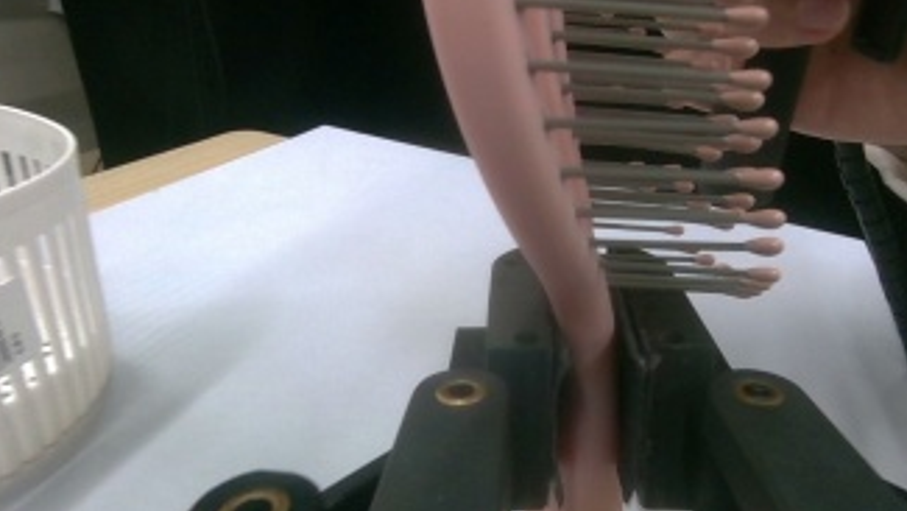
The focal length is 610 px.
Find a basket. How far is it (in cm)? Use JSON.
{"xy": [18, 336], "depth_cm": 19.1}
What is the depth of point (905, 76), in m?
0.179
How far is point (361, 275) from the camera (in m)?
0.349
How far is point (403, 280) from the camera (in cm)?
35.0
